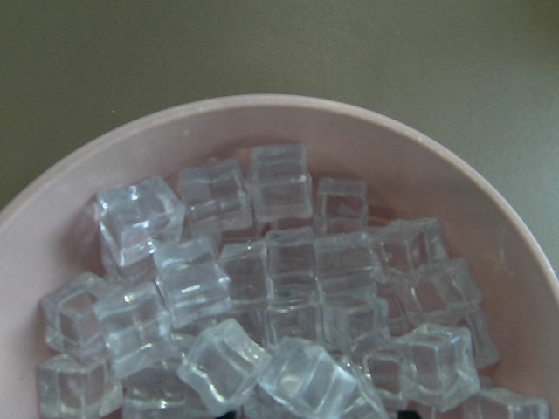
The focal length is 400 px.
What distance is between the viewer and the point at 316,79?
0.752ft

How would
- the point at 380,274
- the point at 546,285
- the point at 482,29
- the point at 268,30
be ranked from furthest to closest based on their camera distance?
1. the point at 482,29
2. the point at 268,30
3. the point at 380,274
4. the point at 546,285

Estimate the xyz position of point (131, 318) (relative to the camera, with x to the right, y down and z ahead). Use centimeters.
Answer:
(-5.3, 3.9, 14.4)

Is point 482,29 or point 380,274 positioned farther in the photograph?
point 482,29

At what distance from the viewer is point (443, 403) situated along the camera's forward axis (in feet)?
0.488

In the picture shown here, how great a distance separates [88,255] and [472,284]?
14.6cm

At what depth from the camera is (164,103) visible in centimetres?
21.4

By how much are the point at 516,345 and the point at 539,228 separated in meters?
0.123

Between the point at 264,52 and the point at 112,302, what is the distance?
154 millimetres

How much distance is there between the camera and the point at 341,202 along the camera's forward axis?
0.165m

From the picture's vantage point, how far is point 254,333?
0.158 meters

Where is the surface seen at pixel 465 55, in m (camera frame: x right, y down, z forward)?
(0.114, -0.094, 0.247)

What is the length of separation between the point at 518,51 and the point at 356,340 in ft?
0.705

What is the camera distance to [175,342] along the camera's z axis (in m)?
0.149

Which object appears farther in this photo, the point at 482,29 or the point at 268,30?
the point at 482,29

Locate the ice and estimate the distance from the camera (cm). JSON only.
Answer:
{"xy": [280, 262], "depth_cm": 16.1}

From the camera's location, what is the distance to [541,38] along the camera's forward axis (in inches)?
10.14

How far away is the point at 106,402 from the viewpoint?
5.73 inches
